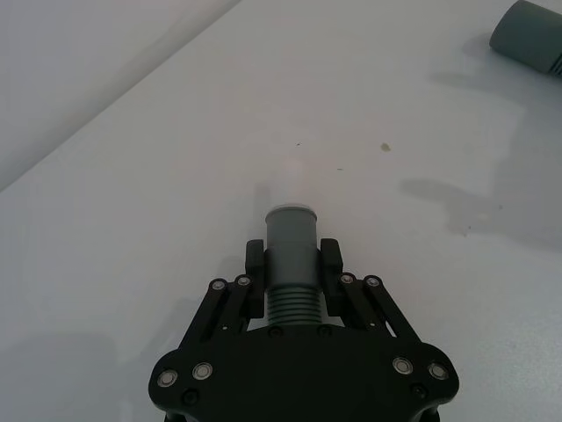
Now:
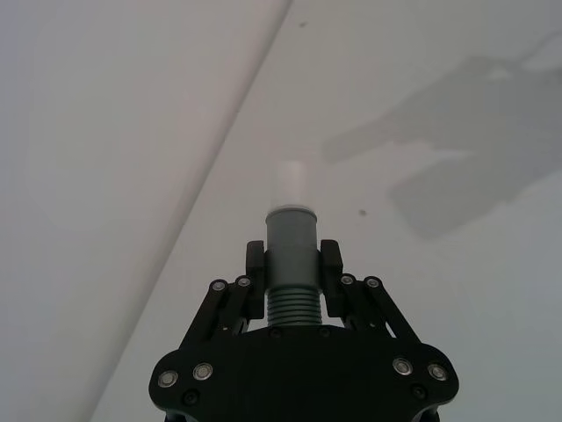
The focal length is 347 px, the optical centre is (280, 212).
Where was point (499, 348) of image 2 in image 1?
[501, 354]
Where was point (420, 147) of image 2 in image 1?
[483, 94]
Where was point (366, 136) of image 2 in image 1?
[423, 57]
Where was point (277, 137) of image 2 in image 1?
[314, 16]
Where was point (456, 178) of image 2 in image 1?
[514, 144]
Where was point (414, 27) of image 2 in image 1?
out of view
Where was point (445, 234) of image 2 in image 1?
[480, 200]
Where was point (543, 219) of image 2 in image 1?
out of view
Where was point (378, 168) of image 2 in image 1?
[426, 97]
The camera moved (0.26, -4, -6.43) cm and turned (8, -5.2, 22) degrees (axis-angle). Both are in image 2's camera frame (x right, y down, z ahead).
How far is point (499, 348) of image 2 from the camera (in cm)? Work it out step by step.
Match in image 1: (501, 354)
Lens distortion: small
With the camera's turn undone = (501, 354) rotated by (-8, 5.2, -22) degrees = (614, 311)
Shift in x = 614 - 499 = 115 px
Pixels from centre = 614 - 280 = 334 px
Depth = (focal length * move right - pixels from centre * move ahead) / shift = (347 * 0.26 - 334 * (-6.43)) / 115 = (90.22 - (-2147.62)) / 115 = 2237.84 / 115 = 19.5 cm
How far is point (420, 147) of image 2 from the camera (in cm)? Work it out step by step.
Match in image 1: (483, 94)
Lens distortion: small
With the camera's turn undone = (483, 94) rotated by (-8, 5.2, -22) degrees = (464, 68)
Shift in y = 68 - 147 = -79 px
Pixels from centre = 68 - 212 = -144 px
Depth = (focal length * move down - pixels from centre * move ahead) / shift = (347 * (-4) - (-144) * (-6.43)) / (-79) = (-1388 - 925.92) / (-79) = -2313.92 / (-79) = 29.3 cm
